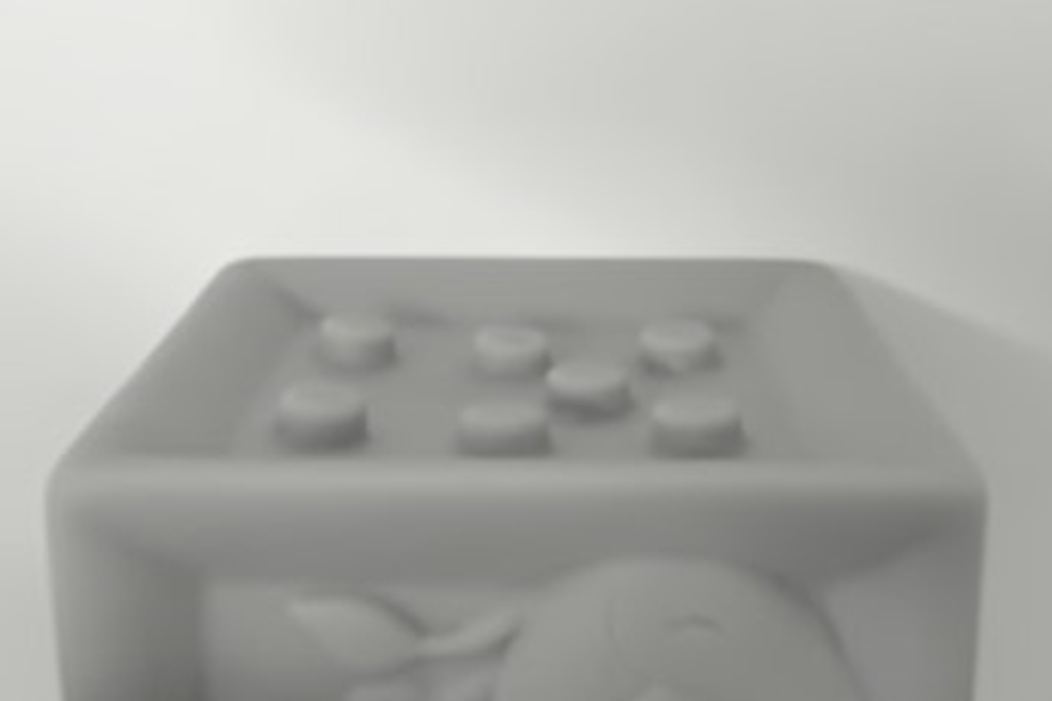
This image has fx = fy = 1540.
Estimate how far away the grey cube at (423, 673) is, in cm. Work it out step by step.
Actual size ~ 5.4 cm
Endpoints: (65, 673), (971, 673)
Size in pixels = 971 - 65 = 906 px
Distance from the camera = focal length * actual size / size in pixels = 1540 * 5.4 / 906 = 9.2 cm
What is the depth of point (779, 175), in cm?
13.3
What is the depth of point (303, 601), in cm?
9.1
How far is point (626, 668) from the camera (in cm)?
9.3
